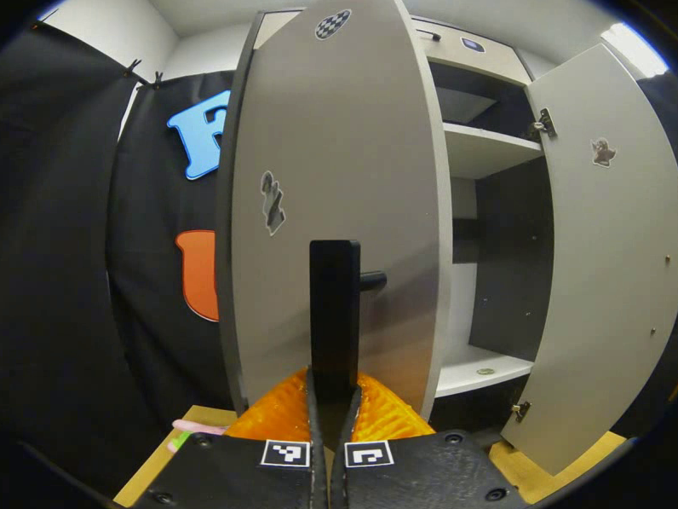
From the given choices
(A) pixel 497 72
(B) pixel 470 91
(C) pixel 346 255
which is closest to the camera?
(C) pixel 346 255

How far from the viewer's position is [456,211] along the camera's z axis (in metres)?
0.604

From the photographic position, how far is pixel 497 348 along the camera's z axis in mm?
497

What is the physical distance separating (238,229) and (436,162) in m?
0.222

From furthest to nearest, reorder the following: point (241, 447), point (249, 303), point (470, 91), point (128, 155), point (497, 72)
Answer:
point (128, 155) → point (470, 91) → point (497, 72) → point (249, 303) → point (241, 447)

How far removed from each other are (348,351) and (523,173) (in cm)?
50.9

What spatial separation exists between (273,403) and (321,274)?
7.1 cm

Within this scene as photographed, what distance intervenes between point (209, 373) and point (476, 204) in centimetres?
94.5

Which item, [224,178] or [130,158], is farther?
[130,158]

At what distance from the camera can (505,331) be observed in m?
0.477

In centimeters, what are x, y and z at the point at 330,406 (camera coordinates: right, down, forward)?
(-0.4, 8.4, 11.4)

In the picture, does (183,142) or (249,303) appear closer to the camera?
(249,303)

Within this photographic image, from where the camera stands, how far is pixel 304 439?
0.259ft

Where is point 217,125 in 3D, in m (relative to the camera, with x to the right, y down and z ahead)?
(-0.377, -0.457, 0.705)

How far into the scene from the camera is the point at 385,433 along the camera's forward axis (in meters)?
0.081

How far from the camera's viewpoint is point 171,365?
0.689 metres

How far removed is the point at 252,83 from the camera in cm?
27.0

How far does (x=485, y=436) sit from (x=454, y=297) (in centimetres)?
39.4

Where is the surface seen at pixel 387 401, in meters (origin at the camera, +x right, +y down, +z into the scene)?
(0.022, 0.075, 0.105)

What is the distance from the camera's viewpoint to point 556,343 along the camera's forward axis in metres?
0.317

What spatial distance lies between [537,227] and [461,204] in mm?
237

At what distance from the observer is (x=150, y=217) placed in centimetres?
67.2

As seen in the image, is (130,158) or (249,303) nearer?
(249,303)
